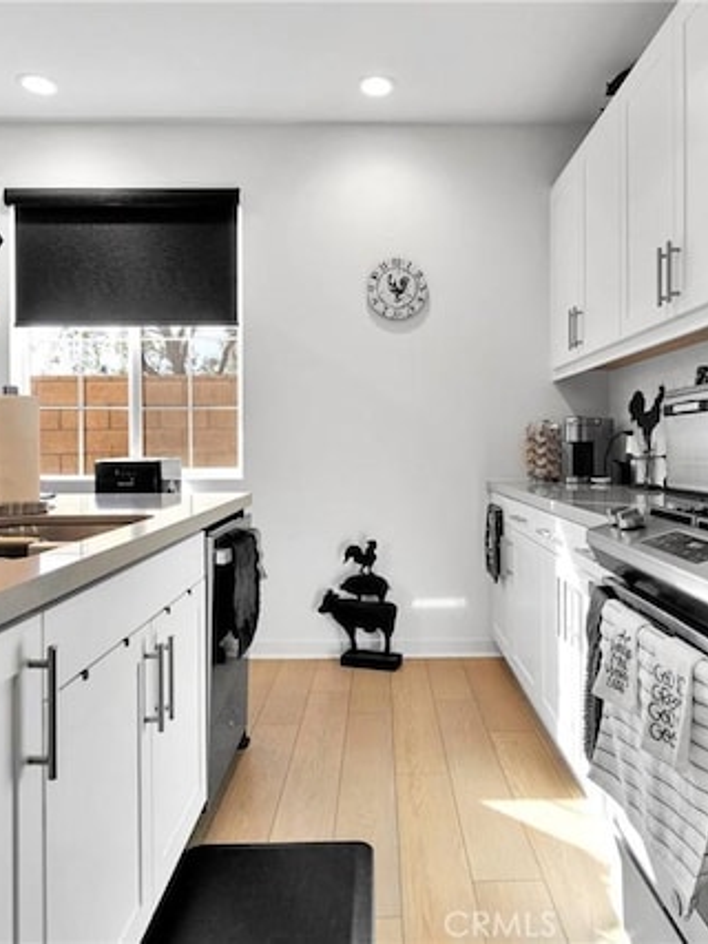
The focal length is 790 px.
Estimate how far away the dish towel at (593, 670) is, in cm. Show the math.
Endpoints: (599, 584), (587, 758)
True size ≈ 36.1 cm
Apparent size = sqrt((599 - 587)^2 + (758 - 584)^2) = 174 px
Depth = focal length * true size / apparent size = 790 * 36.1 / 174 = 163.9 cm
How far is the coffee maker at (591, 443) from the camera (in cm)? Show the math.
Endpoints: (587, 416), (587, 479)
True size ≈ 29.2 cm
Apparent size = 479 - 416 = 63 px
Depth = focal length * true size / apparent size = 790 * 29.2 / 63 = 366.2 cm
